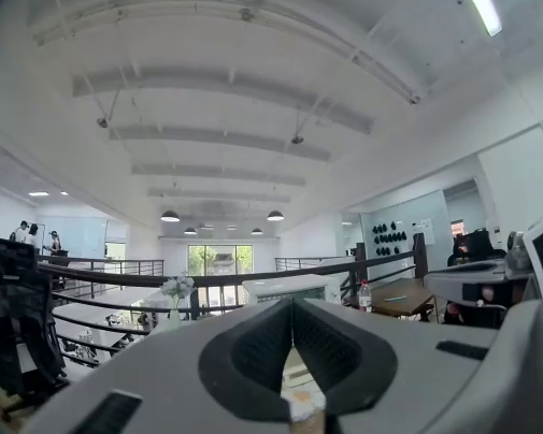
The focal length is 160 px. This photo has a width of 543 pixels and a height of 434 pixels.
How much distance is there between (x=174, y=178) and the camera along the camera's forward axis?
182.96 inches

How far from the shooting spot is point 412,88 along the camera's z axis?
151.9 centimetres

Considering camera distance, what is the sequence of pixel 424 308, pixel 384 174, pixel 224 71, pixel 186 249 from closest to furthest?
pixel 424 308 < pixel 224 71 < pixel 384 174 < pixel 186 249

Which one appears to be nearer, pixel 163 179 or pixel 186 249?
pixel 163 179

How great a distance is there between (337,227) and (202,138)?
412.0cm

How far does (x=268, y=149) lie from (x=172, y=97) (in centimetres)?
227.7

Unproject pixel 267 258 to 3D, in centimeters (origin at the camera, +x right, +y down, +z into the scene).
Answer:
(-18.9, 170.7, 656.0)

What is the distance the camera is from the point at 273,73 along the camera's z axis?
195.2 centimetres

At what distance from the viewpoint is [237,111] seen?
2760mm

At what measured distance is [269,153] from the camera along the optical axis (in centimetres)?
404.4

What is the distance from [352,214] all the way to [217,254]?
5.24 m

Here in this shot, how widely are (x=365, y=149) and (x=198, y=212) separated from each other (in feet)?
20.07

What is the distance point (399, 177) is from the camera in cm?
224.0

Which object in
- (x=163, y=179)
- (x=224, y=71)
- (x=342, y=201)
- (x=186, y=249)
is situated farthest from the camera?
(x=186, y=249)

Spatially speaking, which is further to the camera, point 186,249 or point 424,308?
point 186,249

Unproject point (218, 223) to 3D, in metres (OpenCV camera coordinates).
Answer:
(-2.160, 0.288, 6.532)

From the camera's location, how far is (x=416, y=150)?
75.12 inches

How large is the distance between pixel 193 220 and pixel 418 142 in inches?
287.82

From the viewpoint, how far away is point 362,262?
4.779 feet

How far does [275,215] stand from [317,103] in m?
3.17

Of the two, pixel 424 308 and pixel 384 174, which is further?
pixel 384 174

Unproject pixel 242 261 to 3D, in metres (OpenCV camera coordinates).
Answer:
(-1.166, 1.774, 6.316)

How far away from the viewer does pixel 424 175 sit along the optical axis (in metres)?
1.86
